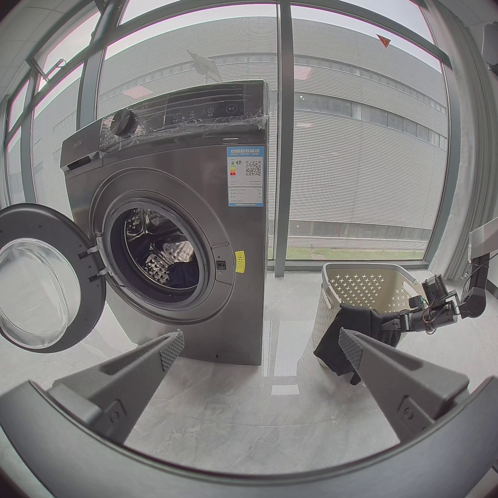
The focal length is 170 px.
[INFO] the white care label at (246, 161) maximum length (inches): 4
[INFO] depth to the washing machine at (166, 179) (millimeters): 298
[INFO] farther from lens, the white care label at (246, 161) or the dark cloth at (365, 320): dark cloth
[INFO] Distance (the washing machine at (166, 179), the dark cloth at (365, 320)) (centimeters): 58
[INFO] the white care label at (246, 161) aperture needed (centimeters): 6
